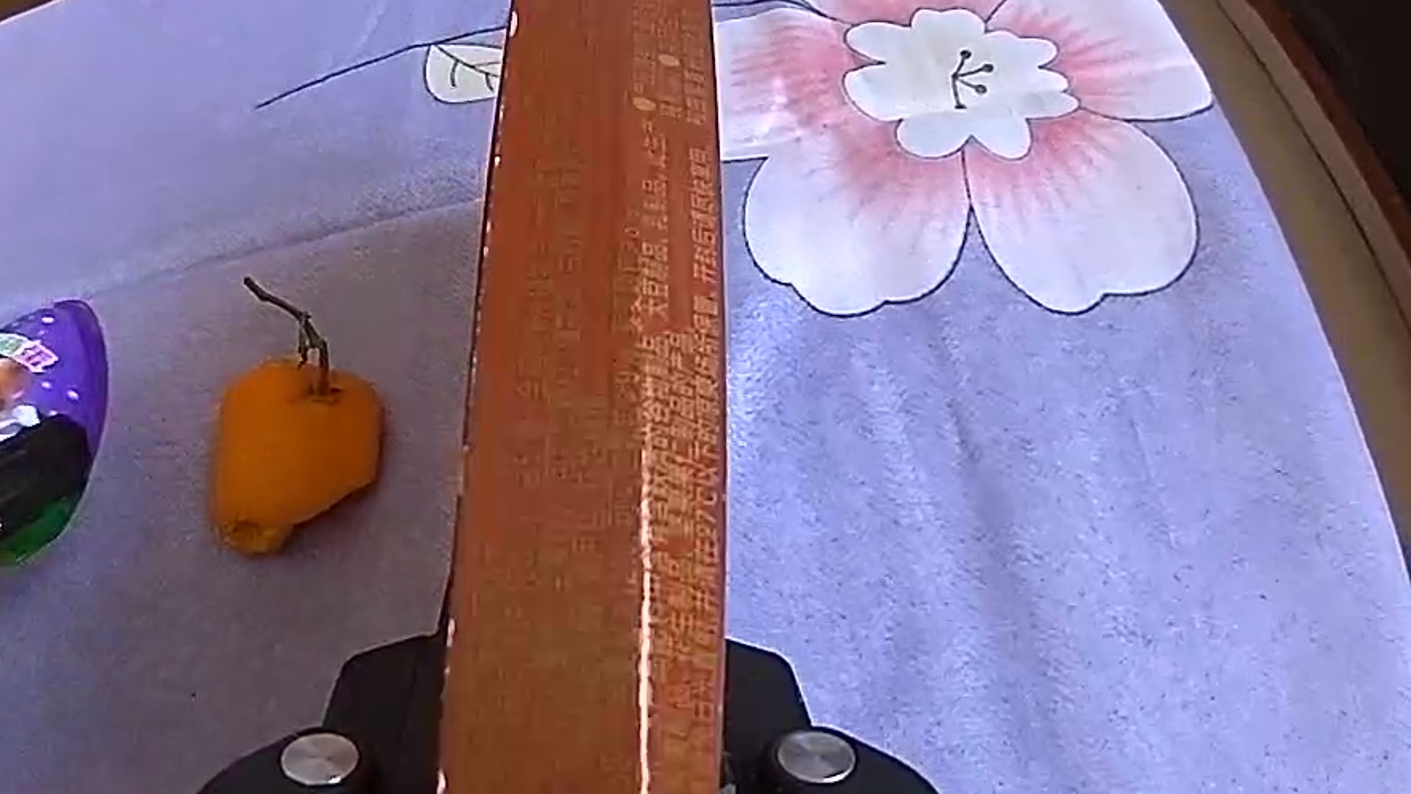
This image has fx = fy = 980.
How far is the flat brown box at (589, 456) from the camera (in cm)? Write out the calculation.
True span ≈ 2.3 cm
Edges: (463, 448), (727, 465)
Span in the image = √((727 − 463)² + (465 − 448)²) = 265 px
Depth = focal length × true span ÷ span in the image = 980 × 2.3 ÷ 265 = 8.5 cm
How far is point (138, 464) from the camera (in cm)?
24.6
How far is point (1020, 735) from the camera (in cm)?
15.9
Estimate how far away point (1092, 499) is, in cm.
18.0
